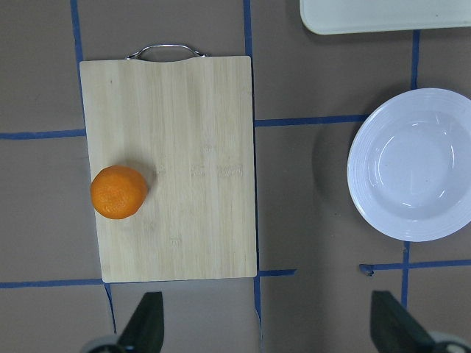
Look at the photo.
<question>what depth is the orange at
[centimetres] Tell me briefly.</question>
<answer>44.1 cm.</answer>
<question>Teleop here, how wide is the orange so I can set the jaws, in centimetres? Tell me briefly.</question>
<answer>Approximately 7.1 cm.</answer>
